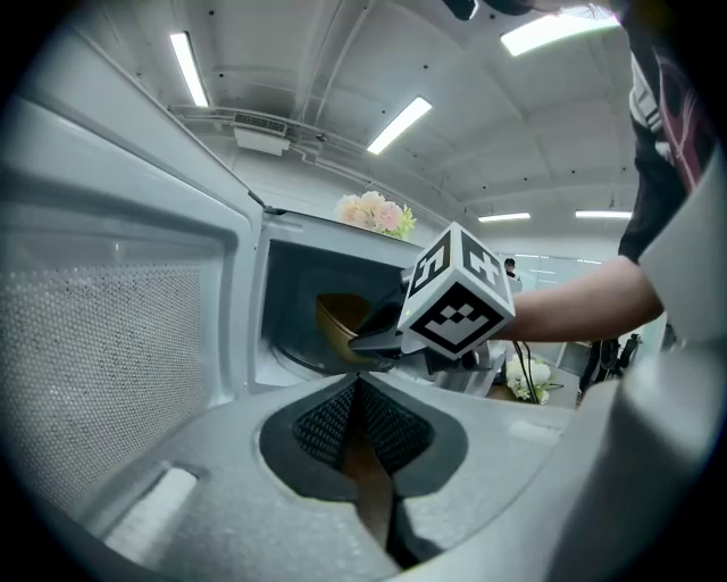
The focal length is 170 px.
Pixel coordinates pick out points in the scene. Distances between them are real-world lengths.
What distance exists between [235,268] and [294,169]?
3.646 m

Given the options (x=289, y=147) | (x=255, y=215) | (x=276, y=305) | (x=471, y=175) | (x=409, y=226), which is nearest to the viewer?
(x=255, y=215)

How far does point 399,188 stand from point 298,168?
6.837ft

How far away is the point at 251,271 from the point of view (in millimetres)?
150

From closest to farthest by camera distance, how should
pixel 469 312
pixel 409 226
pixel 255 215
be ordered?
pixel 469 312, pixel 255 215, pixel 409 226

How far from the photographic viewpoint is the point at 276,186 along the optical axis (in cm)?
271.1

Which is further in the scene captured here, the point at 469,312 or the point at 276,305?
the point at 276,305

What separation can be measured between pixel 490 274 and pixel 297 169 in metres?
3.727

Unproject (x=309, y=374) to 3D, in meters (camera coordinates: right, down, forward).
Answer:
(-0.076, 0.126, 0.231)

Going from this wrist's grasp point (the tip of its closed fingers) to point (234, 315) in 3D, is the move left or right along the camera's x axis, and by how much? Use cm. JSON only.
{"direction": "left", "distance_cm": 12.0}

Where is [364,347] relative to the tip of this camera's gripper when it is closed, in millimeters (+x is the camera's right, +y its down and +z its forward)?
(-4, 19, 96)

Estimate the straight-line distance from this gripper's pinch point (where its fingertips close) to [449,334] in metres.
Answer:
0.063

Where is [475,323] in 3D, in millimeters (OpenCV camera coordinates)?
(82, 25, 109)

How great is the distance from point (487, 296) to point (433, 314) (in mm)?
38

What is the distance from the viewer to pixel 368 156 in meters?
2.797

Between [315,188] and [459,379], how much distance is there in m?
3.606

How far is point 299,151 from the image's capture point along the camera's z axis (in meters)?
2.424

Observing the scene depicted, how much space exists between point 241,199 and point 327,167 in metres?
3.470

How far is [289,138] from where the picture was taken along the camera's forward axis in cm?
218.5

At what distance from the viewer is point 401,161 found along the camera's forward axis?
10.257ft

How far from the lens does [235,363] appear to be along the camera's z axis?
13.8 centimetres

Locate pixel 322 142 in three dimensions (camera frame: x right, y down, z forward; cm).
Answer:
(-66.4, -249.7, 235.8)

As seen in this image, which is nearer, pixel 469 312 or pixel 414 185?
pixel 469 312

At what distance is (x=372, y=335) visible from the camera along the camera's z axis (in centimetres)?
20.8

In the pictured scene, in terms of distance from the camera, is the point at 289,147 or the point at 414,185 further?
the point at 414,185

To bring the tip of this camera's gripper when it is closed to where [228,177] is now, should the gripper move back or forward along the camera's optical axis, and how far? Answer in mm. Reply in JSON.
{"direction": "back", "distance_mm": 28}

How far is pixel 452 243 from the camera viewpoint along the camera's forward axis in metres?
0.113
